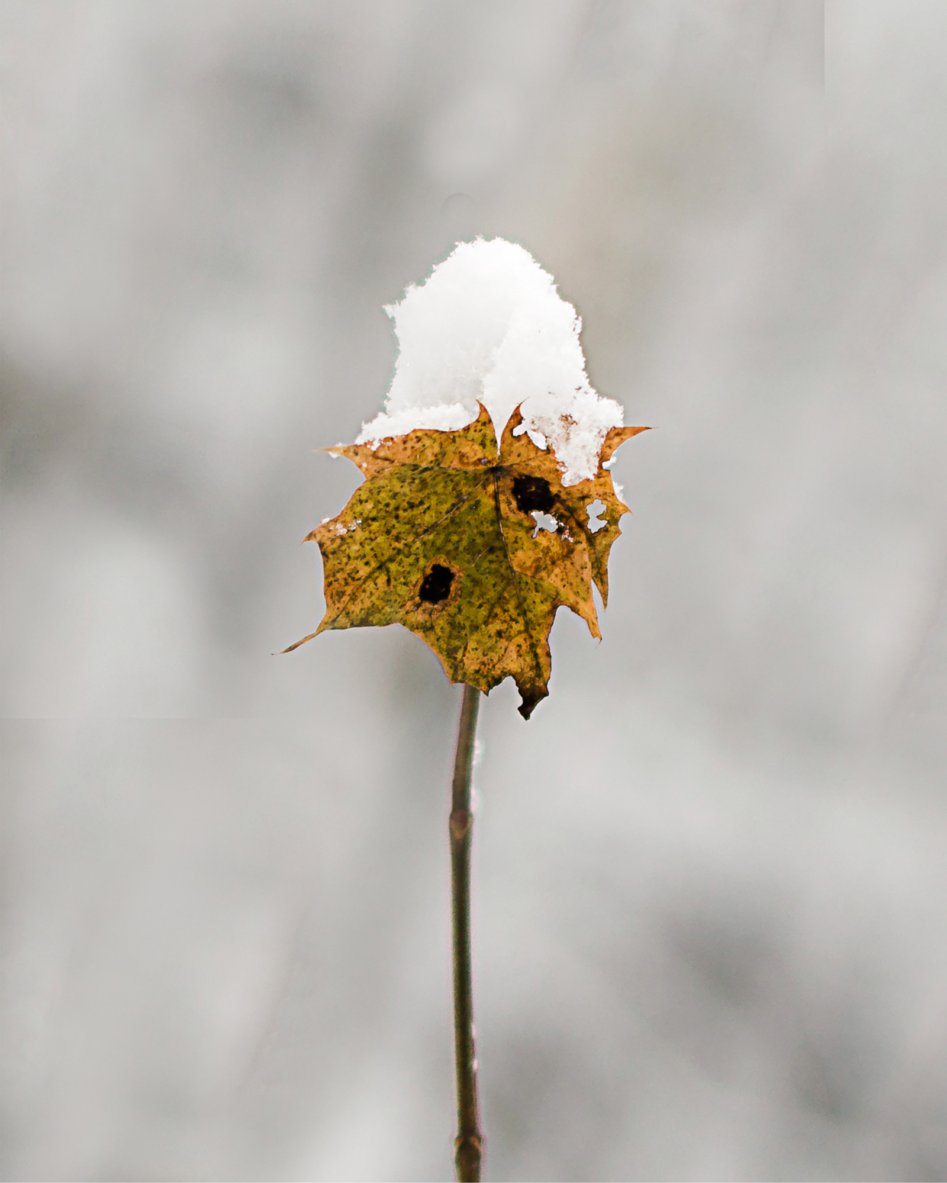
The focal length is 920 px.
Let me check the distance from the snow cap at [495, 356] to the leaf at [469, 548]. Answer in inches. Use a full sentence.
From the snow cap at [495, 356] to the leaf at [469, 548] it is 1.7 in.
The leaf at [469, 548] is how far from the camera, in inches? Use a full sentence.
The leaf at [469, 548] lies at roughly 7.5 in from the camera.
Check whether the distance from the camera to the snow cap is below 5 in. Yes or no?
no
